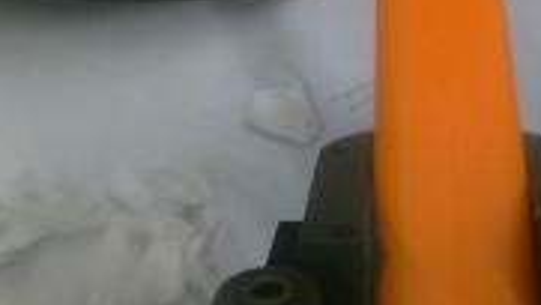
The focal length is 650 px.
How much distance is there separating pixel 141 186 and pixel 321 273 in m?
0.12

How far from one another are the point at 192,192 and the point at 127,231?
20mm

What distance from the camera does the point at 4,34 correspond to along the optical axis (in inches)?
8.44

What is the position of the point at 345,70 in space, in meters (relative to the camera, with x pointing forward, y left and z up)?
(0.208, -0.024, 0.026)

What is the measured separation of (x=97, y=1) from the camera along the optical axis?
22.1 cm

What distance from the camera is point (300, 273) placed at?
0.07 meters

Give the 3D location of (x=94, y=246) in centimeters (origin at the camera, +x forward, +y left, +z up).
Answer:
(17.9, 4.4, -2.4)

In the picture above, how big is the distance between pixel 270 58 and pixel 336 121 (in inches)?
1.22

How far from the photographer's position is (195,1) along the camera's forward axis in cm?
22.1

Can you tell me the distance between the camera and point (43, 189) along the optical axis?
0.19 m

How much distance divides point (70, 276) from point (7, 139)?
0.05m

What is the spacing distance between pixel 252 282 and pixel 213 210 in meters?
0.11

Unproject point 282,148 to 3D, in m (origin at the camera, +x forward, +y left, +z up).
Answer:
(0.193, -0.004, 0.001)

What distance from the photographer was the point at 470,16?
3.19 inches

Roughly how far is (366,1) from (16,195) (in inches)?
4.85

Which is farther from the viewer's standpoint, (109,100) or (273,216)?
(109,100)

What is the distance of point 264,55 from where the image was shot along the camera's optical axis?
0.21 m

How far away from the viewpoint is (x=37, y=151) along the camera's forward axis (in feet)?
0.64

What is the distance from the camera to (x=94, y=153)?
19.3cm
